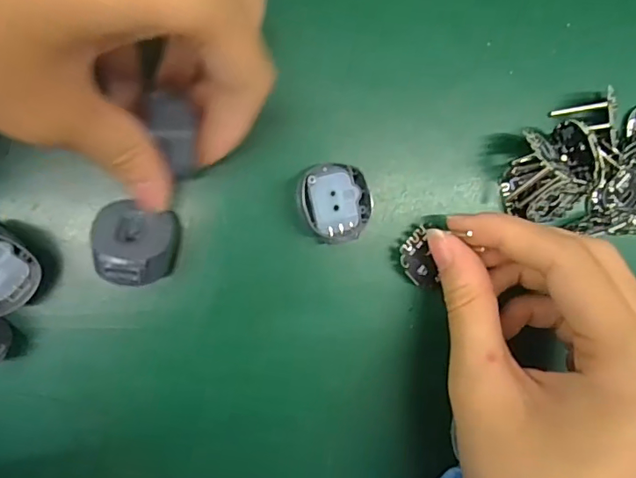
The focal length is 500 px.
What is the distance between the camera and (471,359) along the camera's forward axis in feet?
0.54

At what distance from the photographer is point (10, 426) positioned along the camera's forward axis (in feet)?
0.57

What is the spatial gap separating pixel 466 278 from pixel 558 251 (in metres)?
0.03

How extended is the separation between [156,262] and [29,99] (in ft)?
0.22

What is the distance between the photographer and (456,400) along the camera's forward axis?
0.17 m

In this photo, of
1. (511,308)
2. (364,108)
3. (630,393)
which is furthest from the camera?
(364,108)

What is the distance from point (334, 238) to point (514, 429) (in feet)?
0.28

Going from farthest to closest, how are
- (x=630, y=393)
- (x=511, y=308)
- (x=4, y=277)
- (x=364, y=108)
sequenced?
1. (x=364, y=108)
2. (x=511, y=308)
3. (x=4, y=277)
4. (x=630, y=393)

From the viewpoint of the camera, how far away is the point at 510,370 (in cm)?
16.3

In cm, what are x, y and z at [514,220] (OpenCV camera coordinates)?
(6.5, -0.6, 16.6)

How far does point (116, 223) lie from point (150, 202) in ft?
0.04

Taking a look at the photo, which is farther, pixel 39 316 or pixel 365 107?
pixel 365 107

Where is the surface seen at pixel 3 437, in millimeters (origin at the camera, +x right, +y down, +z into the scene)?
(-110, 69, 175)

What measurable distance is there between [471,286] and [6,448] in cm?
17.2

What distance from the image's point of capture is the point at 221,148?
0.16 meters

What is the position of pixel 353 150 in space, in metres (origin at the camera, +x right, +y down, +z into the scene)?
(0.032, -0.080, 0.455)

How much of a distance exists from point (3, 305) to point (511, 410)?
16.6cm

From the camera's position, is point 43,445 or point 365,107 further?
point 365,107

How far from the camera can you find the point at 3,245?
0.520 ft

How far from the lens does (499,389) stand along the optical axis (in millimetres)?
158

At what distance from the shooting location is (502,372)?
161mm

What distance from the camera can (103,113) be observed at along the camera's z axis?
0.13 meters
